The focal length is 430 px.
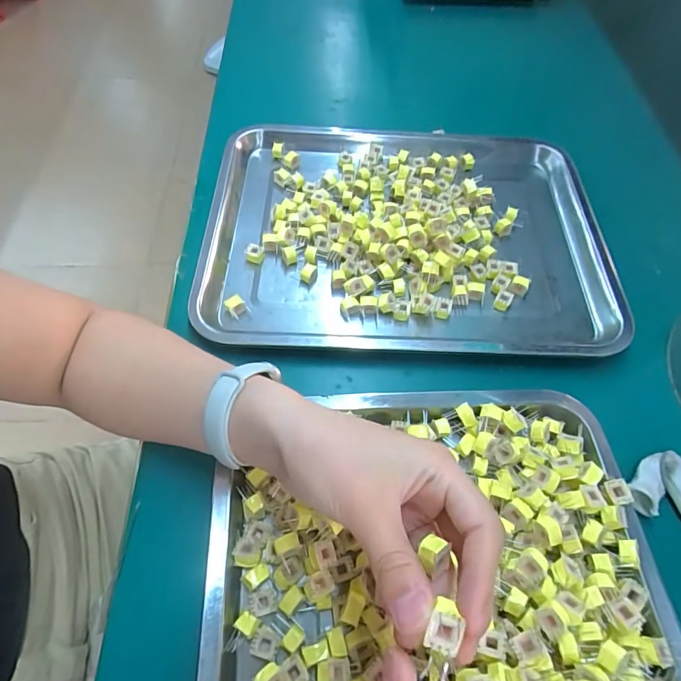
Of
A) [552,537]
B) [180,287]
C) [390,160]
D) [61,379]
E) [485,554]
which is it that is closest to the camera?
[485,554]

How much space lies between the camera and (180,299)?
1.331 ft

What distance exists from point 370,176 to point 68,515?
0.47 m

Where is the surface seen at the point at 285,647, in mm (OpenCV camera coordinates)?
(-33, 186, 262)

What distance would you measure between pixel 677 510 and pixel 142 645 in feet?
1.26

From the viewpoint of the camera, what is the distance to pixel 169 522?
30.2cm

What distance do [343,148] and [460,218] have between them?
0.526 ft

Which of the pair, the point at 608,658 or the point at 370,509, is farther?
the point at 608,658

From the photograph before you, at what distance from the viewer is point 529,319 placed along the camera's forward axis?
15.86 inches

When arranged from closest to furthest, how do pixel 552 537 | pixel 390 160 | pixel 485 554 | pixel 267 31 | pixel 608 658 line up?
pixel 485 554
pixel 608 658
pixel 552 537
pixel 390 160
pixel 267 31

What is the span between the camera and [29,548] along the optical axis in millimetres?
368

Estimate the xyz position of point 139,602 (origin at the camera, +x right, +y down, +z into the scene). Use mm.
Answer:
(-132, 172, 285)

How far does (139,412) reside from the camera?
31.7 cm

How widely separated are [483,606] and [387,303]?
26.1cm

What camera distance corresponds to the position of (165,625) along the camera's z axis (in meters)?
0.28

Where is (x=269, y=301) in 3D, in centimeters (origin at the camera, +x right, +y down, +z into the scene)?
(-6.7, -3.7, 40.7)

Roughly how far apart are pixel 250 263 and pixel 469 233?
0.22m

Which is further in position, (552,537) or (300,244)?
(300,244)

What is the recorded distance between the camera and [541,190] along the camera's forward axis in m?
0.49

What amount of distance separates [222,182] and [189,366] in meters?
0.22

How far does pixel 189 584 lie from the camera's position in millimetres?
282

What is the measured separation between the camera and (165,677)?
0.27 m

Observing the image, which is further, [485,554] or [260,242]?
[260,242]
